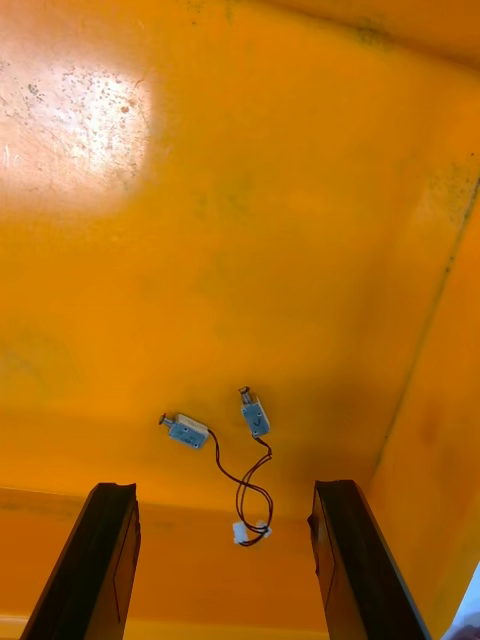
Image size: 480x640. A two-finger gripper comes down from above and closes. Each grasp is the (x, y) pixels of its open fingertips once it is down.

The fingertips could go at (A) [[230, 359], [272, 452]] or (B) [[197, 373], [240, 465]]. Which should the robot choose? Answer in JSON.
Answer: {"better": "A", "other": "misses"}

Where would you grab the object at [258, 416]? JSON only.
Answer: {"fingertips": [[225, 420], [278, 395]]}

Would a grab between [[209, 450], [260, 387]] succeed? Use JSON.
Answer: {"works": false, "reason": "slips"}

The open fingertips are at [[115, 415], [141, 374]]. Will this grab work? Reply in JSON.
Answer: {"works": false, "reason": "misses"}

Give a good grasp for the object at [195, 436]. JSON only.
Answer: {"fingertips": [[168, 448], [200, 404]]}

